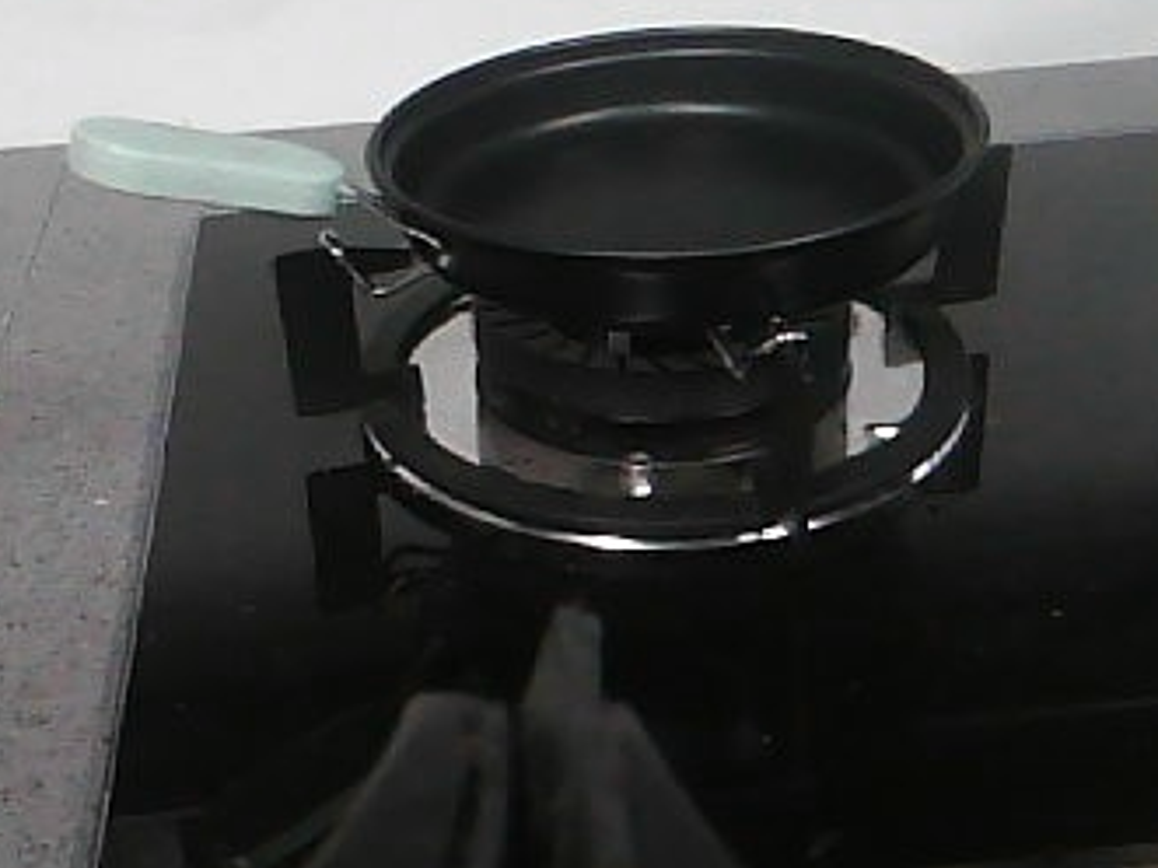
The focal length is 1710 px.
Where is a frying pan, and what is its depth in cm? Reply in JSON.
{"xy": [648, 176], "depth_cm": 51.5}
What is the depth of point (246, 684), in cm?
40.5
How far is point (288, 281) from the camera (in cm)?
46.4
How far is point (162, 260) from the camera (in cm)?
63.4
